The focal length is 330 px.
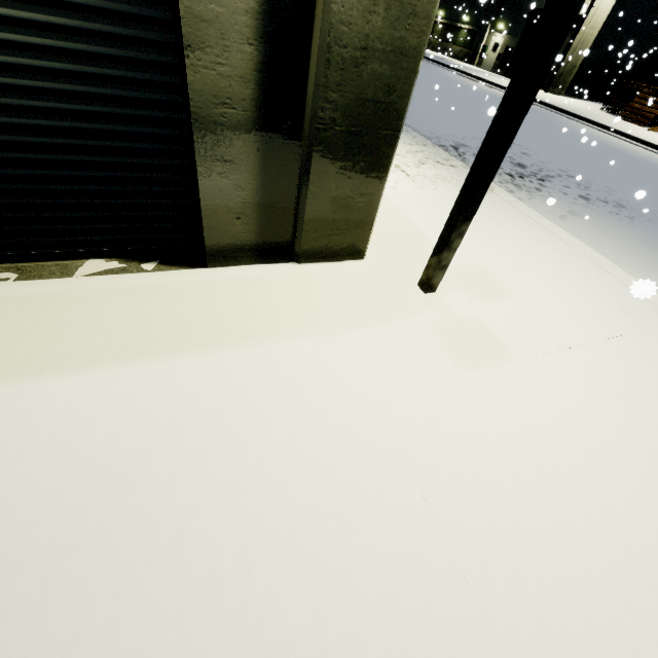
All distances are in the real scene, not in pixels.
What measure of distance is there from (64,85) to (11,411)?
8.39 feet

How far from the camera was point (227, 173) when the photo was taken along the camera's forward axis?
3.23 metres

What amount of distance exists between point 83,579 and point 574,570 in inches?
117

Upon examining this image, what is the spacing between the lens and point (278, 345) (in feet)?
10.1

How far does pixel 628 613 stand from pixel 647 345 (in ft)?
10.9

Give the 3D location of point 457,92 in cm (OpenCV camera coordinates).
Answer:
(740, -1371, 1903)

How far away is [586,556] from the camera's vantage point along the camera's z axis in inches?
88.7

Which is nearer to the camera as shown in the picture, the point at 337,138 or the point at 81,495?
the point at 81,495

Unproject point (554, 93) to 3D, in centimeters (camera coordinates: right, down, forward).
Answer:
(1775, -1856, 2588)

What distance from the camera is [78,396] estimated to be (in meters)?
2.44

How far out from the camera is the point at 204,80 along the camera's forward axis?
266cm

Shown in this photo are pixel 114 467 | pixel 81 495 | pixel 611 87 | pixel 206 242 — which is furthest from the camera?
pixel 611 87

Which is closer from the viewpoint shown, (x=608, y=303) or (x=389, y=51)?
(x=389, y=51)

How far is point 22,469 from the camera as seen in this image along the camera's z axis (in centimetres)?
205

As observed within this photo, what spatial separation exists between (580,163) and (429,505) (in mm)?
14358

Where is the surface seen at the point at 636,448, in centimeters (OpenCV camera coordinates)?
(279, 109, 298)

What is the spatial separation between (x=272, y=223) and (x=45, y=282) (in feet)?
7.54

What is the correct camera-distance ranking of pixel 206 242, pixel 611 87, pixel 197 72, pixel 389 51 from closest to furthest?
pixel 197 72 → pixel 389 51 → pixel 206 242 → pixel 611 87

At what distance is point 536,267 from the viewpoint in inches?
200

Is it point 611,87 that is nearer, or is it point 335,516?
point 335,516

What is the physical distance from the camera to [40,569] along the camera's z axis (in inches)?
68.8

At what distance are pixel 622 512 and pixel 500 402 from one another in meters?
1.12

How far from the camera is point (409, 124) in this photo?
11.4 meters
